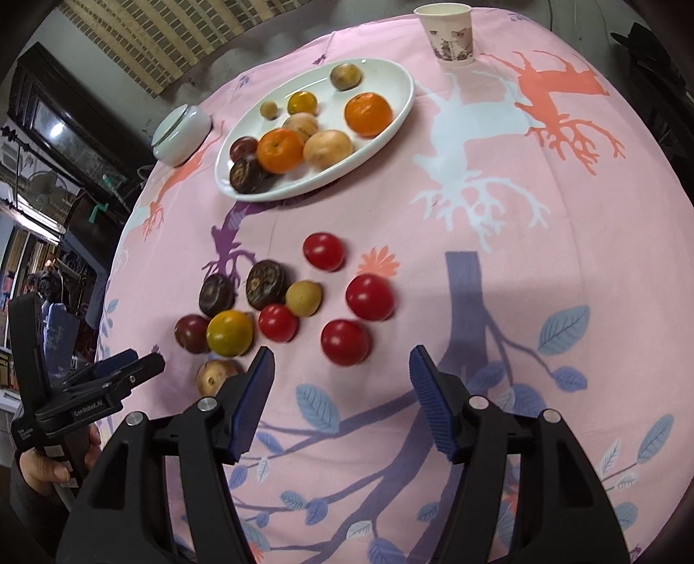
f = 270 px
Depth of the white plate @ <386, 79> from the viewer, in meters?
Approximately 0.251 m
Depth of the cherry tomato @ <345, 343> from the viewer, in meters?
Approximately 0.161 m
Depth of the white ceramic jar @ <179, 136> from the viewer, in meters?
Approximately 0.378 m
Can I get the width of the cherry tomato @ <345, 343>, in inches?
Approximately 1.2 in
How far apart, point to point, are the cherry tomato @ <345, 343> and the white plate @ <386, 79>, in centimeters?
Approximately 30.3 cm
